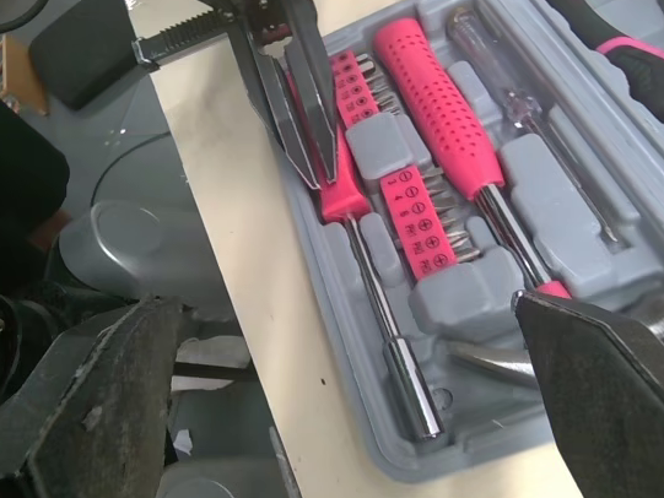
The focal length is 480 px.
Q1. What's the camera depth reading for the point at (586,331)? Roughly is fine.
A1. approximately 77 millimetres

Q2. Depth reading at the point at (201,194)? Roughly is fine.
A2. approximately 240 millimetres

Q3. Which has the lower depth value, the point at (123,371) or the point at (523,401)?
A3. the point at (123,371)

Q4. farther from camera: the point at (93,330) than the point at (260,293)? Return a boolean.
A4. false

